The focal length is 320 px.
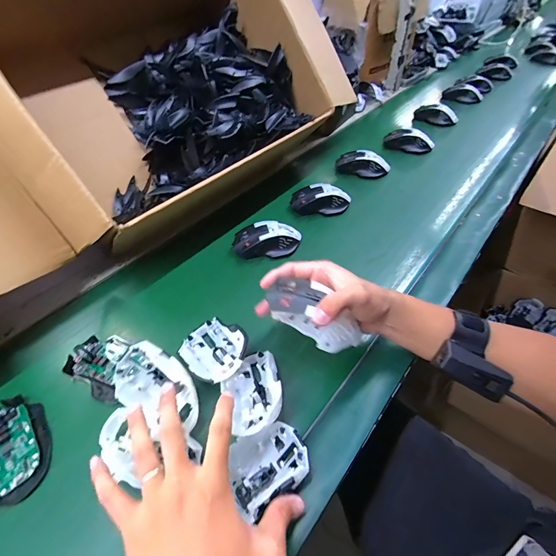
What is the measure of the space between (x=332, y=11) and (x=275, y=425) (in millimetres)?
1198

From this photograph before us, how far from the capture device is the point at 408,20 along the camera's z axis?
0.926 metres

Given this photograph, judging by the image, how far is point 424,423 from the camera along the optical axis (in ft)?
1.720

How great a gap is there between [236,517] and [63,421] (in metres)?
0.491

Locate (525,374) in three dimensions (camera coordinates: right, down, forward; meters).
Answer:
(0.274, 0.106, 0.357)

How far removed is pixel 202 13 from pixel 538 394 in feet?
2.817

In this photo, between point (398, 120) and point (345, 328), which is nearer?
point (345, 328)

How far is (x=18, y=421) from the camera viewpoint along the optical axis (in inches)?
14.31

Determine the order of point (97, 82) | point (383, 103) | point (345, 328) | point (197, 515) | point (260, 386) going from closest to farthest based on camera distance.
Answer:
1. point (197, 515)
2. point (345, 328)
3. point (260, 386)
4. point (97, 82)
5. point (383, 103)

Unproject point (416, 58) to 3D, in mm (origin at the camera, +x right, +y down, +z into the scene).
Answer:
(541, -855, 1207)

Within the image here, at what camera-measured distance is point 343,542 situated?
0.491m

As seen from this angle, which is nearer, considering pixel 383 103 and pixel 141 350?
pixel 141 350

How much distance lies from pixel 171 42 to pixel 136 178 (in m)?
0.308

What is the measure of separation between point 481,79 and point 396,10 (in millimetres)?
367

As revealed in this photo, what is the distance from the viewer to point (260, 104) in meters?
0.635

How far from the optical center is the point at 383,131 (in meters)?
1.034

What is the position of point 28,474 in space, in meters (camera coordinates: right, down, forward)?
(-0.256, 0.201, 0.328)

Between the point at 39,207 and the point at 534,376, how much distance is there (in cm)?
66.5

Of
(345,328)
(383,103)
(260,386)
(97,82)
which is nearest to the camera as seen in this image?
(345,328)

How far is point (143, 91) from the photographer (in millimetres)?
622

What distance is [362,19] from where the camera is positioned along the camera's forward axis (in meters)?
0.932

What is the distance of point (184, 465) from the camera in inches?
10.49
